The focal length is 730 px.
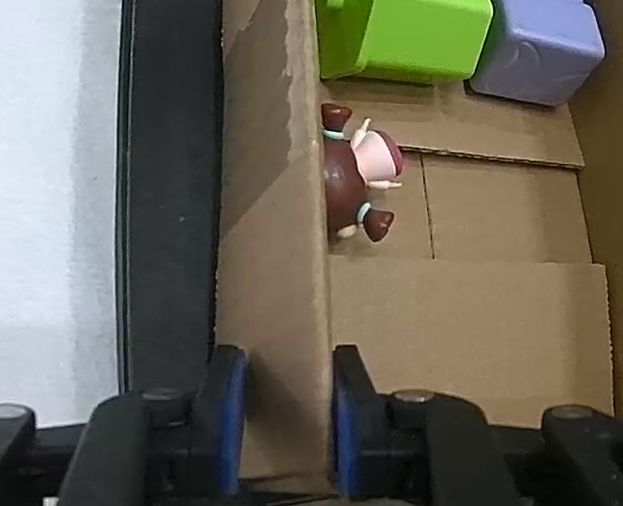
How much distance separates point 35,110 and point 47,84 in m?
0.012

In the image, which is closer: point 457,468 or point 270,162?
point 457,468

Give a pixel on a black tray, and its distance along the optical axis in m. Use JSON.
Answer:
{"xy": [161, 125], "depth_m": 0.248}

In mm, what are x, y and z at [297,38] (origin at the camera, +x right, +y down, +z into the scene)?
(-3, -49, 159)

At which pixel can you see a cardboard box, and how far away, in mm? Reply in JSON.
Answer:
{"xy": [268, 86], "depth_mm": 174}

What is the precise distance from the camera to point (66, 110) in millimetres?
241

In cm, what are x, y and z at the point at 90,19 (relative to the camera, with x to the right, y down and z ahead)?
(-8.5, -8.8, 25.5)

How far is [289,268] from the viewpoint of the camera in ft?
0.496

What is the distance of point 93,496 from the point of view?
0.074 meters

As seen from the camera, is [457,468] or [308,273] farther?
[308,273]

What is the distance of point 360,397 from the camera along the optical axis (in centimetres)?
11.2

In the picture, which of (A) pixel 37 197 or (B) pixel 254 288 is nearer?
(B) pixel 254 288

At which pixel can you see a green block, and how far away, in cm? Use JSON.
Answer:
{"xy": [399, 10], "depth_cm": 22.8}

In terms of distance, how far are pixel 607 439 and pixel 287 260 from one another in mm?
83

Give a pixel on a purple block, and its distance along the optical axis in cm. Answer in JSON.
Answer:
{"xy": [541, 28], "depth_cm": 25.1}

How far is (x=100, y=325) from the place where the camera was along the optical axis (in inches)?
8.76

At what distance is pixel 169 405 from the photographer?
0.105 meters

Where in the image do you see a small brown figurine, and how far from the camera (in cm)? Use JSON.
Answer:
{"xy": [359, 175], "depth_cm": 23.0}

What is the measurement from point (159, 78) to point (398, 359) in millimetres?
132

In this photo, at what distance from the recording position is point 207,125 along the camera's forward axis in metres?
0.254

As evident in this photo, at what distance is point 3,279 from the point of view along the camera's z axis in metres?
0.217

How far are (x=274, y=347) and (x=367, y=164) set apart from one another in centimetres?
9.8
